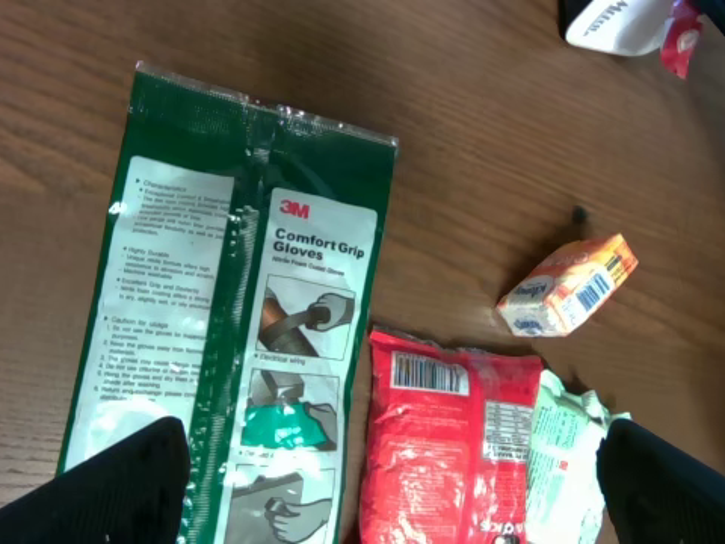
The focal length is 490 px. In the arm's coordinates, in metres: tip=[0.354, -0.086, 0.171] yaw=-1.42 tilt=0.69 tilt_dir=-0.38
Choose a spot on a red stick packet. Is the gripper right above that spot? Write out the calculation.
Red stick packet: at (441, 497)
Going straight down, the gripper lands at: (259, 378)
Offset right in the image ≈ 0.093 m
Offset up in the image ≈ -0.064 m
Image right, in the arm's axes = (cos(yaw), sin(yaw)) = (cos(-1.42), sin(-1.42)) = (0.150, -0.989)
Image up, in the arm's axes = (-sin(yaw), cos(yaw)) = (0.989, 0.150)
Move = offset right × image right + offset up × image up = 0.093 × (0.150, -0.989) + (-0.064) × (0.989, 0.150) = (-0.049, -0.102) m
Goal = tip + move = (0.354, -0.086) + (-0.049, -0.102) = (0.305, -0.188) m
Distance to move = √((-0.049)² + (-0.102)²) = 0.113 m
Lined up (within 0.02 m)? 0.113 ≥ 0.02, so no
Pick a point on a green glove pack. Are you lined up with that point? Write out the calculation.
Green glove pack: at (251, 195)
Going straight down, the gripper lands at: (259, 378)
Offset right in the image ≈ -0.008 m
Offset up in the image ≈ 0.093 m
Image right, in the arm's axes = (cos(yaw), sin(yaw)) = (cos(-1.42), sin(-1.42)) = (0.150, -0.989)
Image up, in the arm's axes = (-sin(yaw), cos(yaw)) = (0.989, 0.150)
Move = offset right × image right + offset up × image up = -0.008 × (0.150, -0.989) + 0.093 × (0.989, 0.150) = (0.091, 0.022) m
Goal = tip + move = (0.354, -0.086) + (0.091, 0.022) = (0.445, -0.064) m
Distance to move = √(0.091² + 0.022²) = 0.094 m
Lined up (within 0.02 m)? 0.094 ≥ 0.02, so no
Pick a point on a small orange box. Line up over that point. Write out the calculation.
Small orange box: at (576, 278)
Going straight down, the gripper lands at: (259, 378)
Offset right in the image ≈ 0.168 m
Offset up in the image ≈ 0.054 m
Image right, in the arm's axes = (cos(yaw), sin(yaw)) = (cos(-1.42), sin(-1.42)) = (0.150, -0.989)
Image up, in the arm's axes = (-sin(yaw), cos(yaw)) = (0.989, 0.150)
Move = offset right × image right + offset up × image up = 0.168 × (0.150, -0.989) + 0.054 × (0.989, 0.150) = (0.079, -0.158) m
Goal = tip + move = (0.354, -0.086) + (0.079, -0.158) = (0.433, -0.244) m
Distance to move = √(0.079² + (-0.158)²) = 0.177 m
Lined up before the move (within 0.02 m)? 0.177 ≥ 0.02, so no
